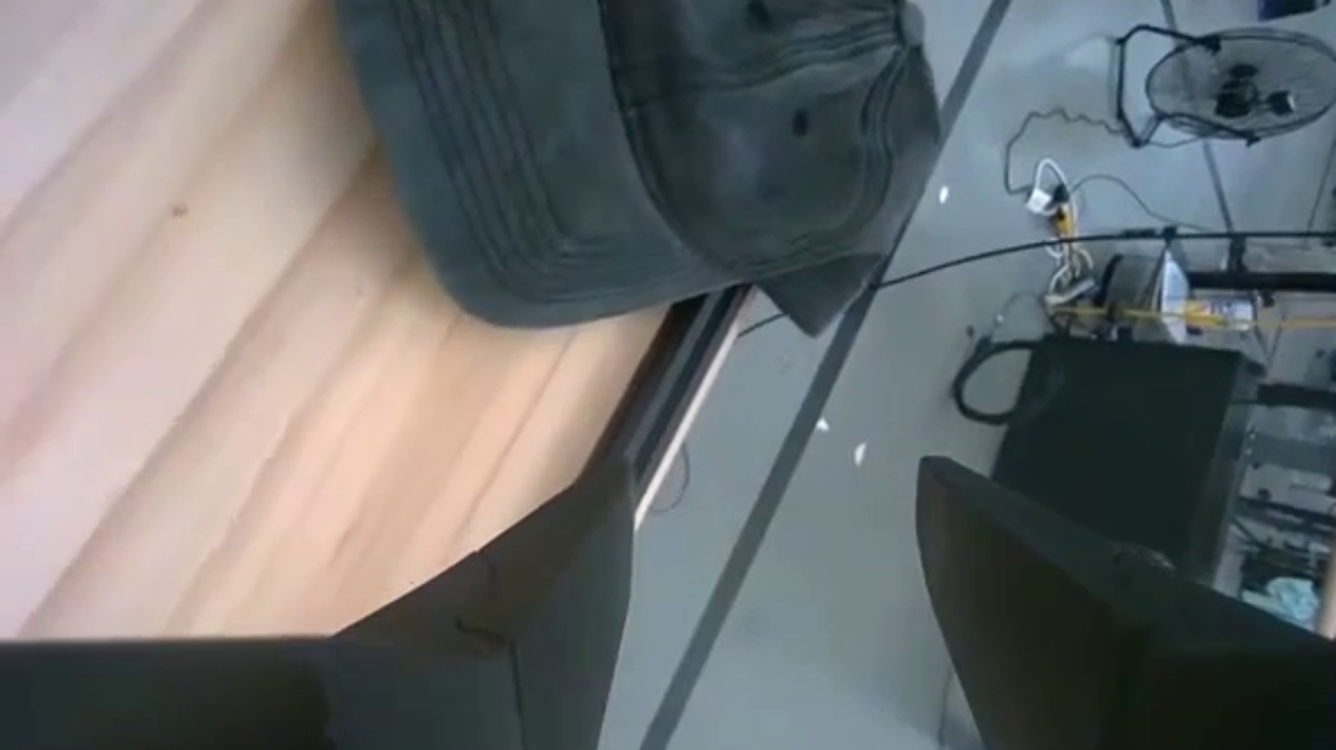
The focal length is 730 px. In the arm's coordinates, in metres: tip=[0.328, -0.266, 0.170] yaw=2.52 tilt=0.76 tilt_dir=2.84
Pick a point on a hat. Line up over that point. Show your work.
Hat: pixel (656, 113)
Going straight down, the gripper lands at: (381, 363)
Gap right in the picture ≈ 0.066 m
Gap up in the picture ≈ 0.079 m
Picture right, in the arm's axes = (cos(yaw), sin(yaw)) = (cos(2.52), sin(2.52)) = (-0.813, 0.582)
Picture up, in the arm's axes = (-sin(yaw), cos(yaw)) = (-0.582, -0.813)
Move = gap right × picture right + gap up × picture up = 0.066 × (-0.813, 0.582) + 0.079 × (-0.582, -0.813) = (-0.100, -0.026) m
Target = tip + move = (0.328, -0.266) + (-0.100, -0.026) = (0.228, -0.292) m
Distance to move = √((-0.100)² + (-0.026)²) = 0.103 m
Lined up already (within 0.02 m)? 0.103 ≥ 0.02, so no
